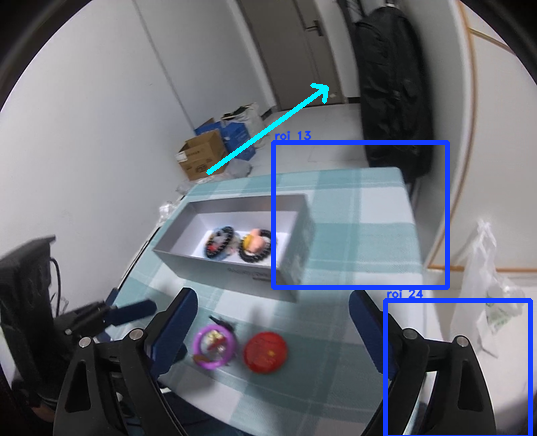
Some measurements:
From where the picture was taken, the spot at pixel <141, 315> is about 17 cm away.
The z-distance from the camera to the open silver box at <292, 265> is 18 cm.
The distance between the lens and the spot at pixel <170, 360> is 7 cm.
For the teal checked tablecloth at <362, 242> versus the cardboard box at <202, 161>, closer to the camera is the teal checked tablecloth.
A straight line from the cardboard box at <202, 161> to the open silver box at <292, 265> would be 112 cm long.
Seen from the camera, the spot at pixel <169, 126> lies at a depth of 107 cm.
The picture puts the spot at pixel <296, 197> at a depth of 22 cm.
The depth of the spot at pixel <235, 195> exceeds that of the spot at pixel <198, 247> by 7 cm.
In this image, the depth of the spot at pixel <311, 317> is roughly 18 cm.
